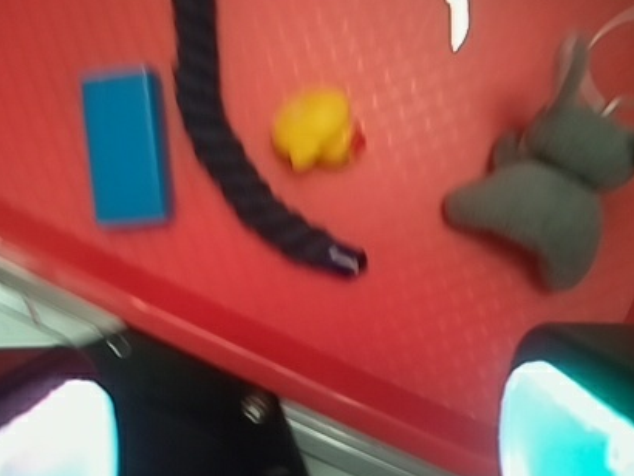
How far does the blue block at (121, 101) extend at its longest? Measure in inches. Leave out the unit.
=> 2.5
Can you tell how far the grey bunny at (537, 201) is from the camera? Measure in inches. Leave out the unit.
=> 6.9
How wide should I open the fingers to get around the blue block at (121, 101)? Measure in inches. Leave out the unit.
=> 1.3
